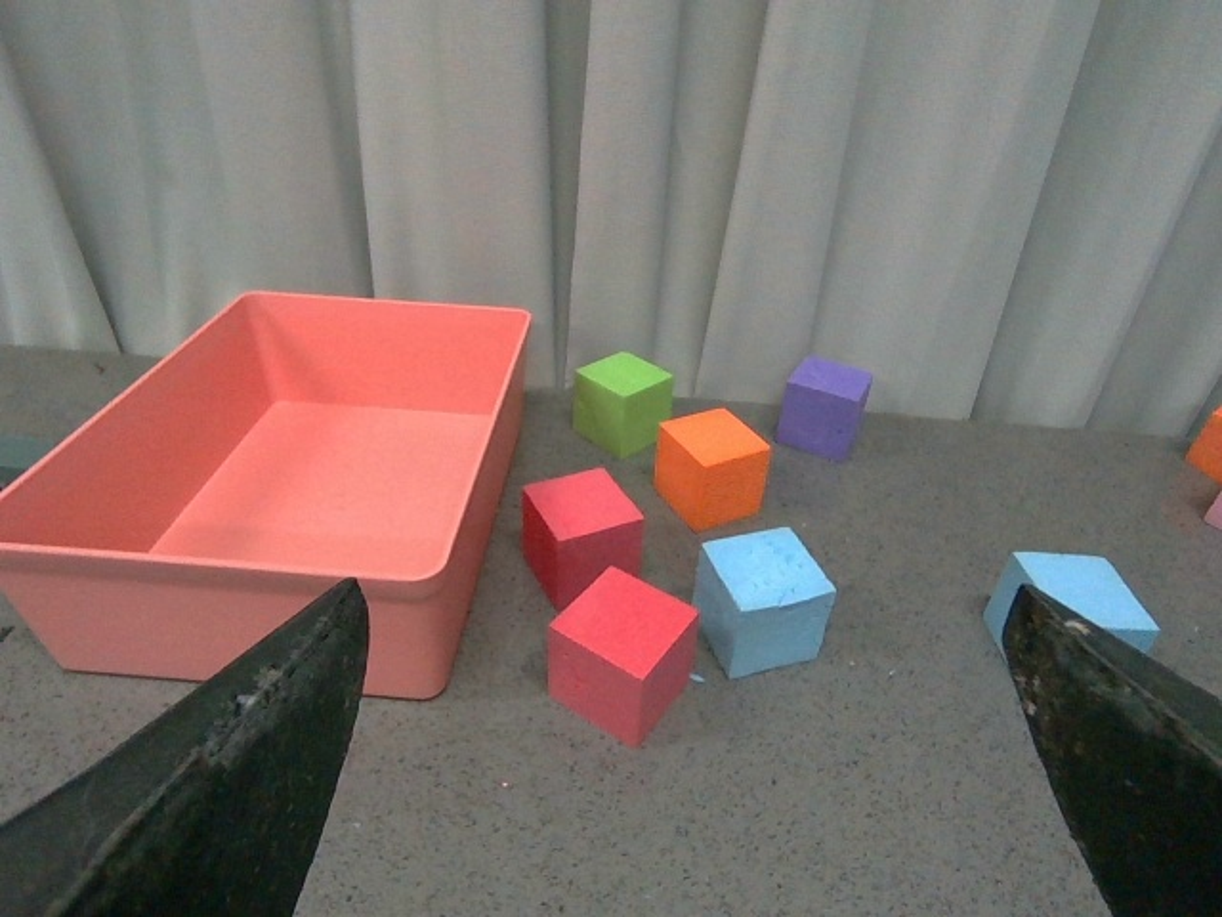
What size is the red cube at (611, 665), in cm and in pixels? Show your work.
Real span ≈ 8.0 cm
Edges: (581, 716), (658, 590)
Apparent span = √((658 - 581)² + (716 - 590)²) = 148 px
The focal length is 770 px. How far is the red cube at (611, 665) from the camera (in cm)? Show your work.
Depth = focal length · real span / apparent span = 770 · 8.0 / 148 = 41.6 cm
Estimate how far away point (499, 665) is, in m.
0.45
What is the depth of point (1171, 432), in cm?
73.0
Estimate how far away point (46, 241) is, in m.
0.69
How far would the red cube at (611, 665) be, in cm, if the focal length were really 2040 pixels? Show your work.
Depth = focal length · real span / apparent span = 2040 · 8.0 / 148 = 110.3 cm
